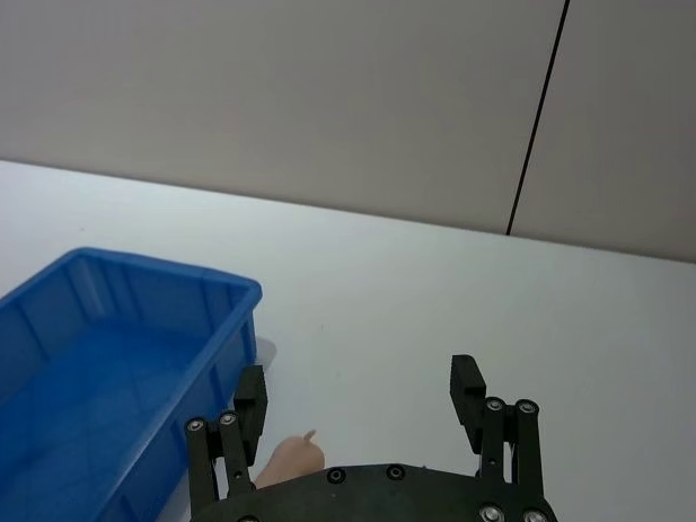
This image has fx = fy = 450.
The pink doll at pixel (284, 460) sits 250mm from the camera.
The camera sees the surface at (187, 44) at a depth of 529mm.
The camera is separated from the box at pixel (99, 371) by 354mm.
The surface at (534, 481) lies at roughly 126mm from the camera.
Looking through the camera, the surface at (455, 114) is about 489mm away.
The distance from the camera to the surface at (500, 229) is 548mm.
